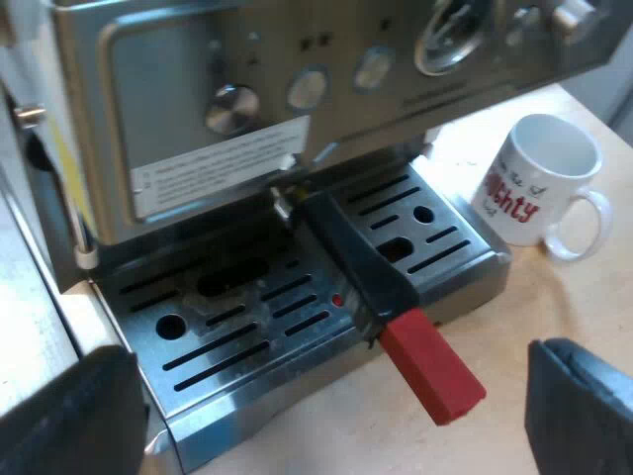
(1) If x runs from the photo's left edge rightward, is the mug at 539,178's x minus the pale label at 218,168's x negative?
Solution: No.
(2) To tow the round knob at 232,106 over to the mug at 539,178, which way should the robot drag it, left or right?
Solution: Right.
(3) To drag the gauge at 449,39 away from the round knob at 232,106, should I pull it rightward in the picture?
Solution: Yes.
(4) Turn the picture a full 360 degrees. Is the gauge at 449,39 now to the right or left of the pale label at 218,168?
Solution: Right.
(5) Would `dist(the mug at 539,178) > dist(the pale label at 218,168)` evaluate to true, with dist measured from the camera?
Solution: Yes.
